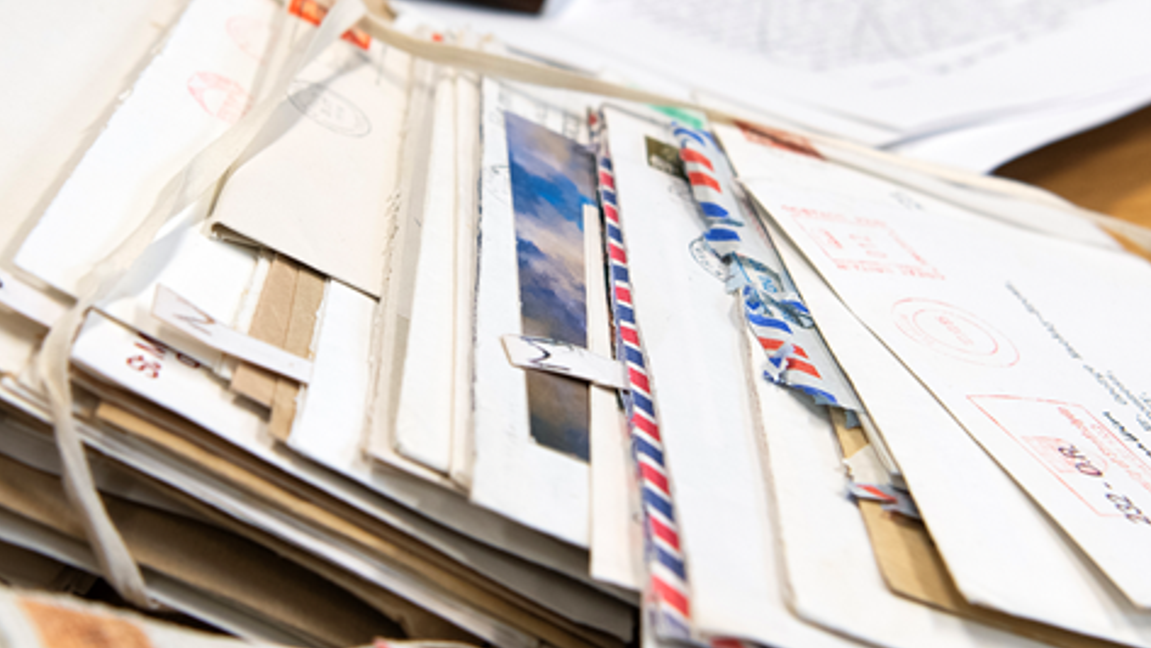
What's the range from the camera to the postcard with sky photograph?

0.385 metres

